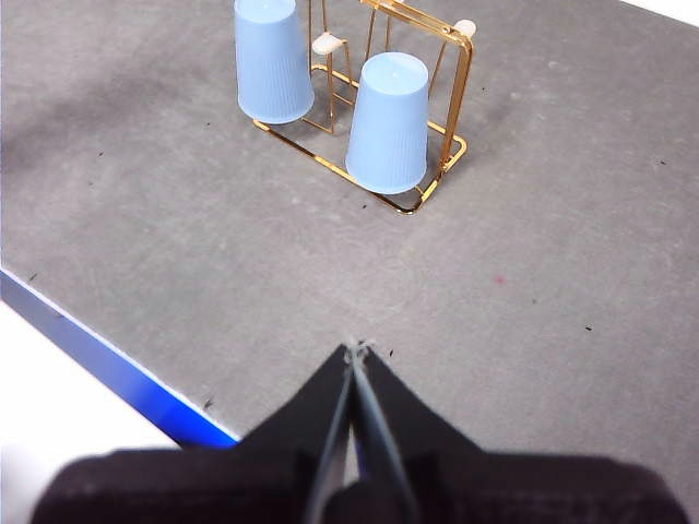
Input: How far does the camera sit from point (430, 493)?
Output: 6.0 centimeters
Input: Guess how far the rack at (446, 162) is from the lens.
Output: 52.0 centimeters
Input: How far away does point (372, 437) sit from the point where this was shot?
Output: 9.6 centimeters
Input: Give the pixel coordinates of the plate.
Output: not found
